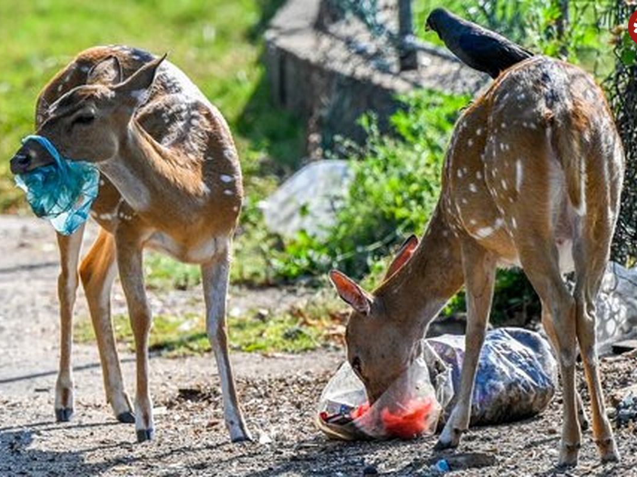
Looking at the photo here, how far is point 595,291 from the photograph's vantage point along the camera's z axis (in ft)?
43.5

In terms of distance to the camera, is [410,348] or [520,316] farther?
[520,316]

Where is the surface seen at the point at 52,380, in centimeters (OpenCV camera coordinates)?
(-136, 72, 1858)

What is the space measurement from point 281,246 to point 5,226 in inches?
149

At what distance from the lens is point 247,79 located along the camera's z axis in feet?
109

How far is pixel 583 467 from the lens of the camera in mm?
13000

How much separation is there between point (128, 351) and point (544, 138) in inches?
278

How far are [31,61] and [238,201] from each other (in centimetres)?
2008

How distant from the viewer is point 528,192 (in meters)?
13.0

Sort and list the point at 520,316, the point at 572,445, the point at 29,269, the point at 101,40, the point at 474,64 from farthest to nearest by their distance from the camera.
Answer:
the point at 101,40, the point at 29,269, the point at 520,316, the point at 474,64, the point at 572,445

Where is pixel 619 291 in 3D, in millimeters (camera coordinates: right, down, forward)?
(1393, 247, 16875)

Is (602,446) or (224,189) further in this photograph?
(224,189)

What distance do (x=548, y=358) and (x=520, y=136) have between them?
8.27ft

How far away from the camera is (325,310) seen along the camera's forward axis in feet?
66.6

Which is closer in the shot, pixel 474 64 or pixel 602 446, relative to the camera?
pixel 602 446

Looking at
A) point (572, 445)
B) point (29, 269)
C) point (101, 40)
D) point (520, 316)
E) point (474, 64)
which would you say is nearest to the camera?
point (572, 445)

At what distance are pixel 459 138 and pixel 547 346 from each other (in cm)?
182

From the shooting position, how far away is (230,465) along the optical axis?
46.8ft

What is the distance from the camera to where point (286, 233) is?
917 inches

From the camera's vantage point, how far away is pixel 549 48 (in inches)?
706

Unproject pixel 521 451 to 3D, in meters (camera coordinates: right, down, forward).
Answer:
(0.76, 0.80, 13.69)

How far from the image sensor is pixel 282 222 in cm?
2367

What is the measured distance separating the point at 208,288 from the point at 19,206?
12064mm
